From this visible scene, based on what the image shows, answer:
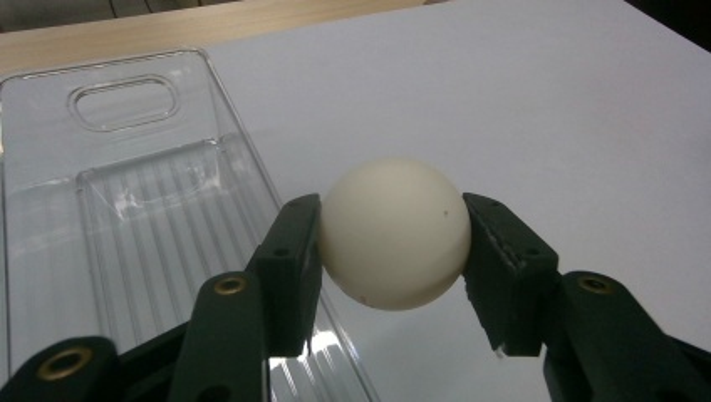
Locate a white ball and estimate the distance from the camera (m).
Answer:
(394, 231), 0.068 m

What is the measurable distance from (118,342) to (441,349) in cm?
17.2

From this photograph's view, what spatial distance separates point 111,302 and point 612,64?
51.2cm

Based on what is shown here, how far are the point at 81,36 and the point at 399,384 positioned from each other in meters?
0.406

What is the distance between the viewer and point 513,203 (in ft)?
0.891

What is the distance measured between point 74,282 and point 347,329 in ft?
0.503

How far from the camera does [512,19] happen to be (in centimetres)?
43.1

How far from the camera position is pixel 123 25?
1.172ft

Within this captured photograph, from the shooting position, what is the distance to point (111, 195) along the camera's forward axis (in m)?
0.231

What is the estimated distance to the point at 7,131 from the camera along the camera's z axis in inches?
7.92

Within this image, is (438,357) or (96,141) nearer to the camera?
(438,357)

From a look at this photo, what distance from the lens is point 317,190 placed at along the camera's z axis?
25.4cm

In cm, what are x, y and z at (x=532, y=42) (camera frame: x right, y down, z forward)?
(19.9, -17.9, 40.7)

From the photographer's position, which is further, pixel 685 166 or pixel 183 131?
pixel 685 166

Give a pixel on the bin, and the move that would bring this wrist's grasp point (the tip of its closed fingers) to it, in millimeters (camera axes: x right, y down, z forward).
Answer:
(126, 208), offset (-154, -3, 114)

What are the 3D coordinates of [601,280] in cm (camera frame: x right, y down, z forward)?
(4.6, 1.5, 6.8)

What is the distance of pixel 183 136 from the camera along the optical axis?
0.845ft

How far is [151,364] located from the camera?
0.063m

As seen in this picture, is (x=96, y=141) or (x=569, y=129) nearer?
(x=96, y=141)
